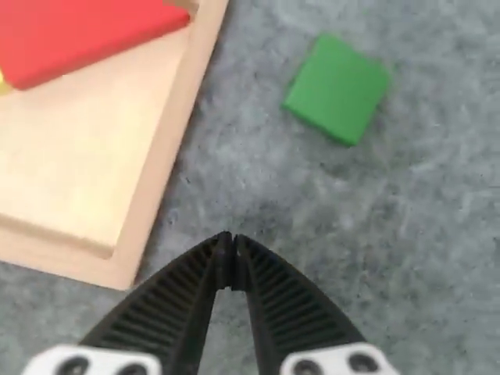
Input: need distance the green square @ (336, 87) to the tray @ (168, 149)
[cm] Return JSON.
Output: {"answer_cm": 7.4}
